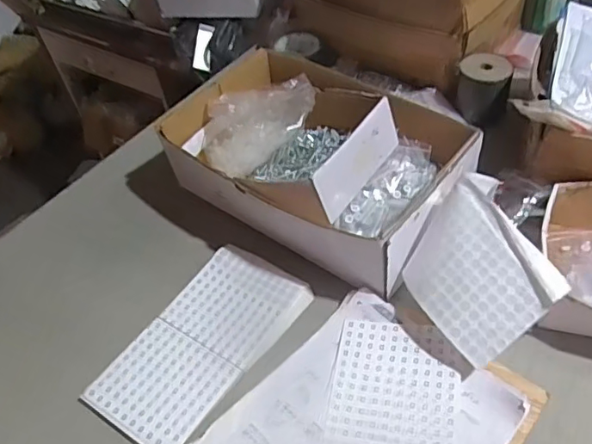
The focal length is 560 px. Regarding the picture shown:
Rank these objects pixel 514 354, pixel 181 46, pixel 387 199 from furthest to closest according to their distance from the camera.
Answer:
pixel 181 46 > pixel 387 199 > pixel 514 354

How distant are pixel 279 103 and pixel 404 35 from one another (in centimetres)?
26.8

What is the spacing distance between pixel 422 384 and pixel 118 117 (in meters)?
1.034

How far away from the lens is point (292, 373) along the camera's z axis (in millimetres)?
563

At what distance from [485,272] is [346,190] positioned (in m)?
0.181

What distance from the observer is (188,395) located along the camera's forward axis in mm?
563

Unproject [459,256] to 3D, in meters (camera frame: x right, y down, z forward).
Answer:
(0.161, 0.034, 0.543)

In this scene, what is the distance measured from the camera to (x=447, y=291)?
1.773ft

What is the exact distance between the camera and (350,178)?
2.051 ft

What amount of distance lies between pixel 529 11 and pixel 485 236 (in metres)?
0.585

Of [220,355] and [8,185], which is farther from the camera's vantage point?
[8,185]

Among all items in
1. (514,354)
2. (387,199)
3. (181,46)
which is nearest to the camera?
(514,354)

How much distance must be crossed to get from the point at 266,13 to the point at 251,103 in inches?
15.96

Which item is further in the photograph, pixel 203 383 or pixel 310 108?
pixel 310 108

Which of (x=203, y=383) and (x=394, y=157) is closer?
(x=203, y=383)

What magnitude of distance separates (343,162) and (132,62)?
0.772 metres

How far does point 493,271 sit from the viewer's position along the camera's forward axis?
52.6 cm

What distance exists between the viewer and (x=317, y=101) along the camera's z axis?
2.381 ft

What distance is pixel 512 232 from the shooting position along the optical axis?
20.72 inches

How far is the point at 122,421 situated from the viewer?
549 mm

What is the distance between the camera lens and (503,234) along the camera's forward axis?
1.739 ft

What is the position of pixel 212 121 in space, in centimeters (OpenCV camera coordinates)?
(-10.9, -13.2, 74.0)

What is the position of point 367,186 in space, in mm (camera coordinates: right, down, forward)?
(84, -42, 650)
